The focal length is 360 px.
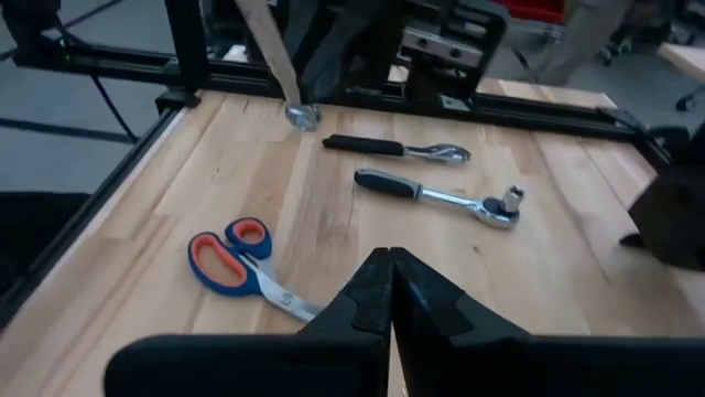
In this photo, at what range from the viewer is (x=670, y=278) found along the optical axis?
0.387 m

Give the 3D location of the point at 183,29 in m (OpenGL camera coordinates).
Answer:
(-0.245, 0.245, -0.507)

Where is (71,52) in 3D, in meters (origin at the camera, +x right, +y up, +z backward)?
(-0.454, 0.237, -0.566)

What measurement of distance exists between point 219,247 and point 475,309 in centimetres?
31.2

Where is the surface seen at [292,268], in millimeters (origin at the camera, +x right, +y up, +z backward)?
(-59, -66, -344)

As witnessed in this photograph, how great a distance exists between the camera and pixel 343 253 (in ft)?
1.194

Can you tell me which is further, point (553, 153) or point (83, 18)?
point (83, 18)

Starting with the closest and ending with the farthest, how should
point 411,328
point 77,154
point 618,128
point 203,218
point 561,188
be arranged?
point 411,328 → point 203,218 → point 561,188 → point 618,128 → point 77,154

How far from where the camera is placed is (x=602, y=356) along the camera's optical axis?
3.4 cm

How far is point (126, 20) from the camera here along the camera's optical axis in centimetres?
272.2

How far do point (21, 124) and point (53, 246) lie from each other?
1978 millimetres

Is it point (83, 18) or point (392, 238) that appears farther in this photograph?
point (83, 18)

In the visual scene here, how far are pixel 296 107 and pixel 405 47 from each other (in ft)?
0.317

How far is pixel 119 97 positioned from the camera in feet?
6.344

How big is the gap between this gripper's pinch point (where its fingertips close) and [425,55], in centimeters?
16.1

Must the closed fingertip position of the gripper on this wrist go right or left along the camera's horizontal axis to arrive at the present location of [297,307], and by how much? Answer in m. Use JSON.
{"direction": "left", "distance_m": 0.059}

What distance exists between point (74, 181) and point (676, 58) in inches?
88.96

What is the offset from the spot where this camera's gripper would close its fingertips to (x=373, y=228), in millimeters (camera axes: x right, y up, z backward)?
(12, -13, -283)

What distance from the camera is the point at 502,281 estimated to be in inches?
14.16

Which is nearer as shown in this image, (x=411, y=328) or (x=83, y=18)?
(x=411, y=328)

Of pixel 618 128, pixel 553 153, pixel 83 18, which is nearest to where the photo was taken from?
pixel 553 153

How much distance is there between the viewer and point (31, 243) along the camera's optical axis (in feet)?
1.088

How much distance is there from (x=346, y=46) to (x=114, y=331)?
280mm

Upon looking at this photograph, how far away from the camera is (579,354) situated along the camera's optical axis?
3.4 centimetres

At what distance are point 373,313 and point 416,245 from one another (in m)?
0.324

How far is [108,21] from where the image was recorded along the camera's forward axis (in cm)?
267.1

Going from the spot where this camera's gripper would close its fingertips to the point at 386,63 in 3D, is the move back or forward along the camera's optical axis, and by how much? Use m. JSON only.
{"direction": "forward", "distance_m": 0.101}
